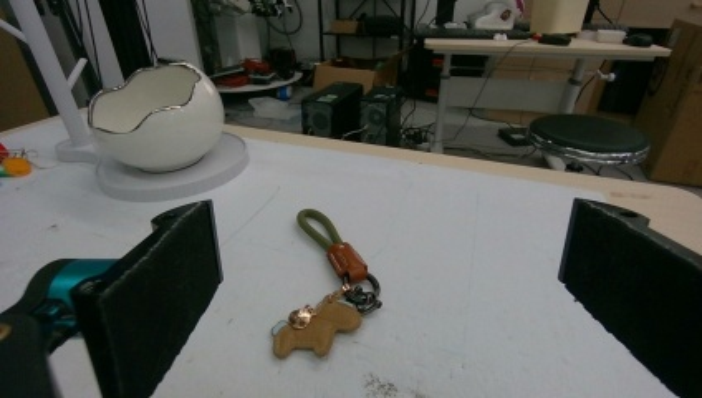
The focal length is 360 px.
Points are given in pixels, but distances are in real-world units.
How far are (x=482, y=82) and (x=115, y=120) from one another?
2.33 metres

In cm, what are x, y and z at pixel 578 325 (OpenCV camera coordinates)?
(15.1, 8.4, 23.6)

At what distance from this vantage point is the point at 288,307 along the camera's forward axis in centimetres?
24.9

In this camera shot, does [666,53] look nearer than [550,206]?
No

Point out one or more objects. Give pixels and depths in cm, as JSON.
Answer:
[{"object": "keychain", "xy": [348, 262], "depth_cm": 27.1}]

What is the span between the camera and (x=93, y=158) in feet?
1.44

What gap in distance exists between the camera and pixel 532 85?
225.5 cm

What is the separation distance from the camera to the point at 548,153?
1061mm

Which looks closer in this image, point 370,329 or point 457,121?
point 370,329

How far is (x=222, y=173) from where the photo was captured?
395 millimetres

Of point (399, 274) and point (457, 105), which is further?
point (457, 105)

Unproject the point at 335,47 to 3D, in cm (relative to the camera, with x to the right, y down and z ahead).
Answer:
(-13.8, -134.8, 320.6)

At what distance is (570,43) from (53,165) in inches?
59.51

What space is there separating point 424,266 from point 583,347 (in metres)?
0.11

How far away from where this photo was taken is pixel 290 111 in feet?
8.86

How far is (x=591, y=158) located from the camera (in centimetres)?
98.6

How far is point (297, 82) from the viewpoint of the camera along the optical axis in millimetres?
3257

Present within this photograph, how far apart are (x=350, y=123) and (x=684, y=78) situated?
5.174ft
